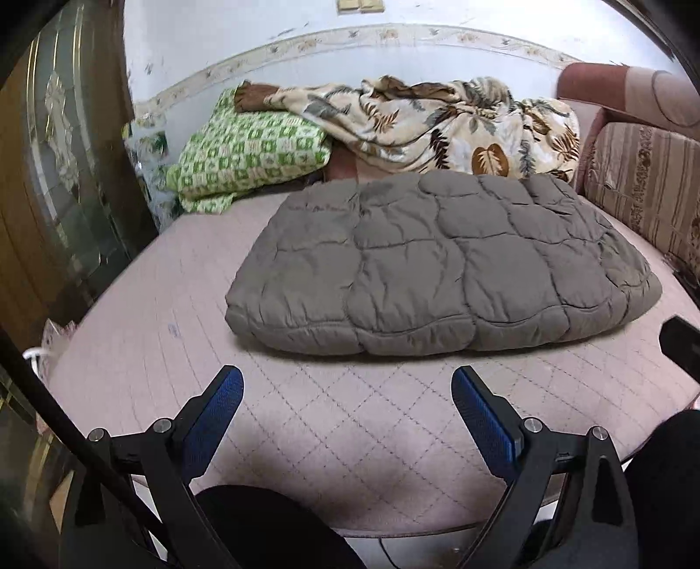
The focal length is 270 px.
> the depth at the pink quilted sofa bed located at (x=333, y=420) in mm?
212 mm
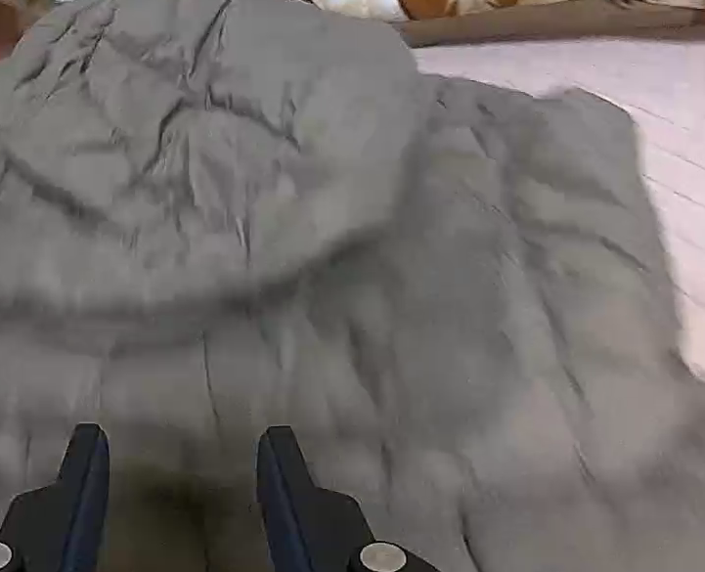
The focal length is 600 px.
> the depth at the point at (x=600, y=374) in mm?
204 mm
